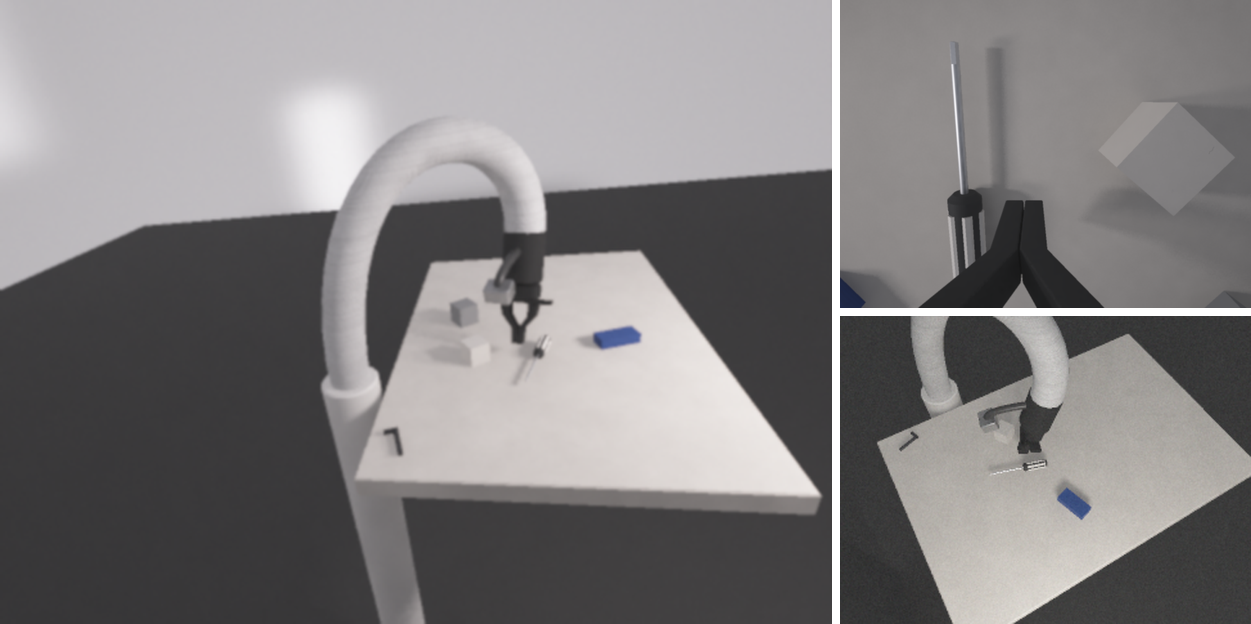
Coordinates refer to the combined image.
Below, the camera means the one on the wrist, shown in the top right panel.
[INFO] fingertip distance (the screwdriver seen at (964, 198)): 33 mm.
